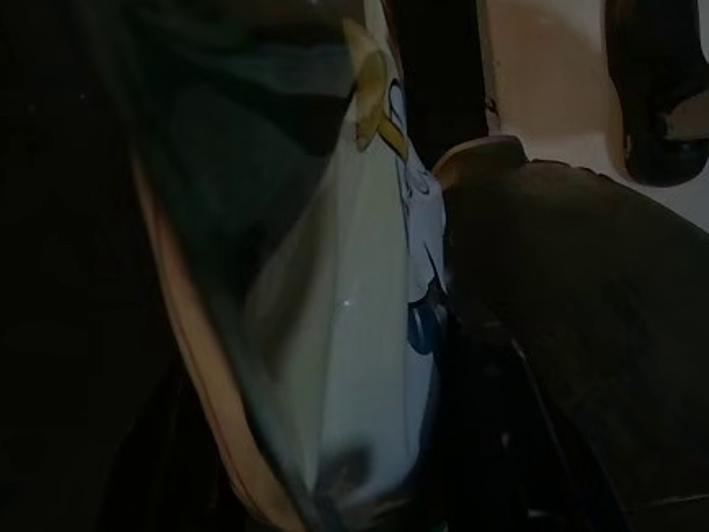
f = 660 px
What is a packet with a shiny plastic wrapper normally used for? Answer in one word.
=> Packaging
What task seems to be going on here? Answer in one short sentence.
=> The gripper seems to be handling a shiny printed packet.
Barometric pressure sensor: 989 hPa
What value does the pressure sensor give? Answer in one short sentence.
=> The pressure sensor reads 989 hPa.
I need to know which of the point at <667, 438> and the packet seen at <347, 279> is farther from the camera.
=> The point at <667, 438>.
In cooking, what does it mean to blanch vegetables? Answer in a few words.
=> Boil briefly, then cool quickly
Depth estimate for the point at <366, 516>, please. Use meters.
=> Roughly 0.073m.
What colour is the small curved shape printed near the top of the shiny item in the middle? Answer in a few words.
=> Yellow or gold
